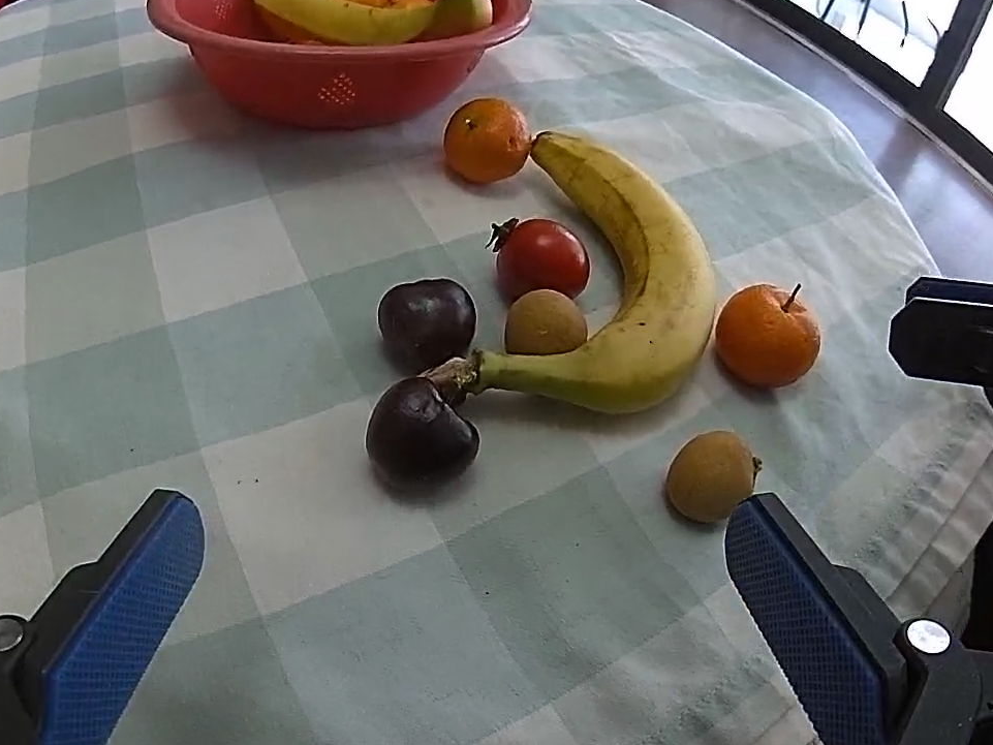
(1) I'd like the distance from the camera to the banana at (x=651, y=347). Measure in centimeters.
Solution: 18.8 cm
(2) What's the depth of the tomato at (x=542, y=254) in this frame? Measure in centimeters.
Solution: 21.3 cm
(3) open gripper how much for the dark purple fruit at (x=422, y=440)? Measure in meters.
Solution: 0.028 m
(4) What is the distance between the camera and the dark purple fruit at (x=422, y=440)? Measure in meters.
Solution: 0.165 m
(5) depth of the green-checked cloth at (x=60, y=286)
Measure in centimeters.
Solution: 20.4 cm
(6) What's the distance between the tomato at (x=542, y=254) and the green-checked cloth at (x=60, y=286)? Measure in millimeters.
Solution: 177 mm
